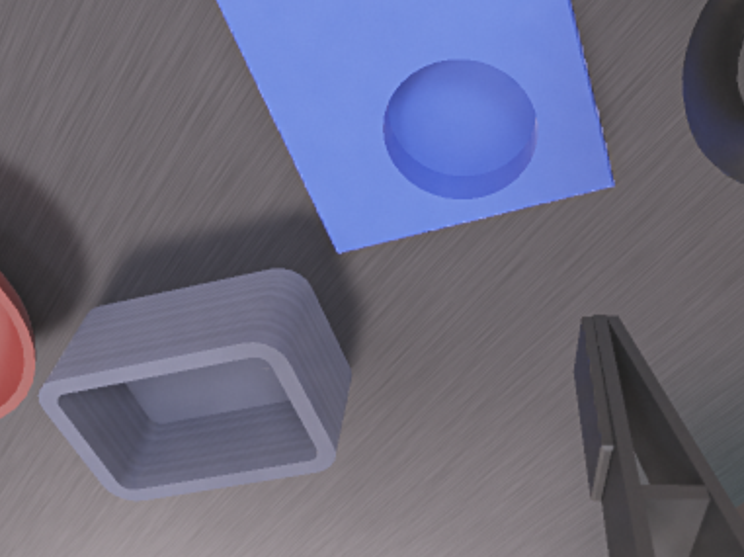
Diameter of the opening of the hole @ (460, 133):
3.6 cm
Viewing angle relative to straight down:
37°
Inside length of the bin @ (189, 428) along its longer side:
6.4 cm
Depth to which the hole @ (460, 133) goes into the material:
1.1 cm
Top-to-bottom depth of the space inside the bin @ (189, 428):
2.7 cm
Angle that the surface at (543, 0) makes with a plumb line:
90°
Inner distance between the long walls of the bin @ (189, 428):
4.0 cm
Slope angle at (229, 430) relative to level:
90°
